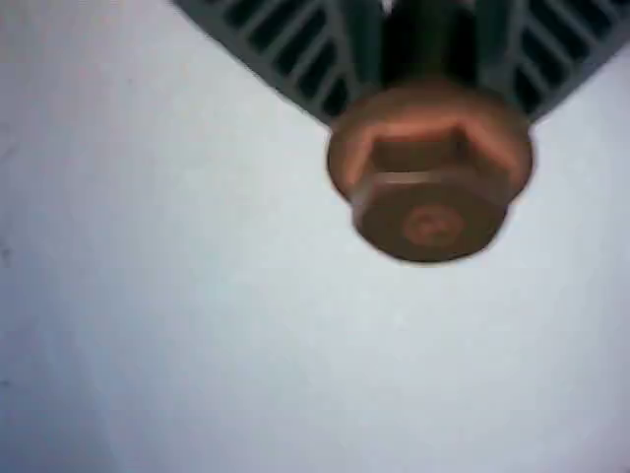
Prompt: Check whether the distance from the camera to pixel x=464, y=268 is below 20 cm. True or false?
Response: False.

